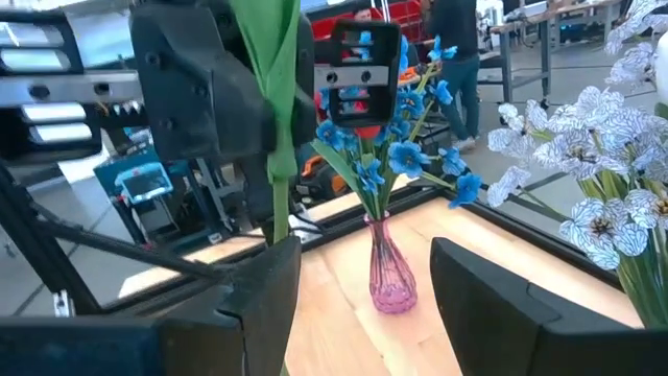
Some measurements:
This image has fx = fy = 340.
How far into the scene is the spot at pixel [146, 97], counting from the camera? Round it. ~5 inches
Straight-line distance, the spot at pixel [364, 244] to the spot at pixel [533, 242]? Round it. ~11 inches
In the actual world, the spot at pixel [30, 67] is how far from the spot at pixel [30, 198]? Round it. ~21 inches
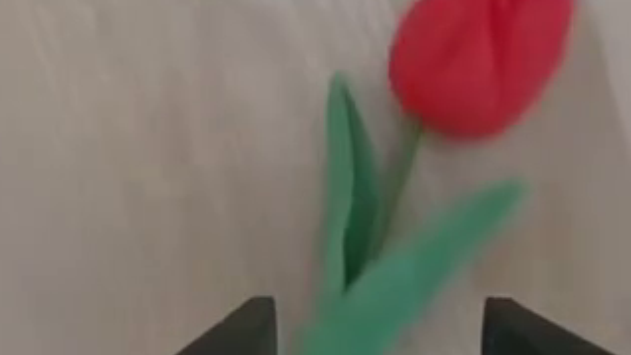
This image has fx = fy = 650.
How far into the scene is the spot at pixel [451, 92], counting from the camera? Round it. ~6 inches
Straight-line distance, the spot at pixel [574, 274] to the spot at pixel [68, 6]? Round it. ~6 inches
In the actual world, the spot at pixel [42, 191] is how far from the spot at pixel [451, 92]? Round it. ~4 inches
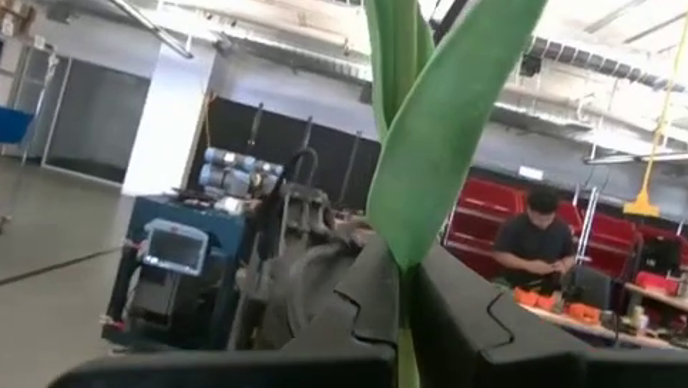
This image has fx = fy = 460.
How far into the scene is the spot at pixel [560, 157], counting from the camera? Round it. ~184 inches
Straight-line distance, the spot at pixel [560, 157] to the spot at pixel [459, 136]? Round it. ~202 inches
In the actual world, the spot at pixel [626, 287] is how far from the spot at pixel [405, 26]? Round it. ~160 inches
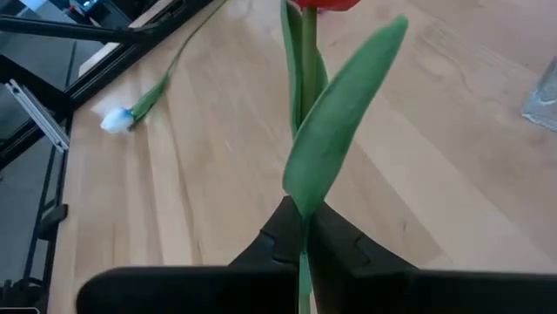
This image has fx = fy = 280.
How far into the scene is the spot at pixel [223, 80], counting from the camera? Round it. ~16 inches
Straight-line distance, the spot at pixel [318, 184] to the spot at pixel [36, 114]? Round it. ~25 inches
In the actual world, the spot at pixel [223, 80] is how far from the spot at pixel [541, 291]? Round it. ~16 inches
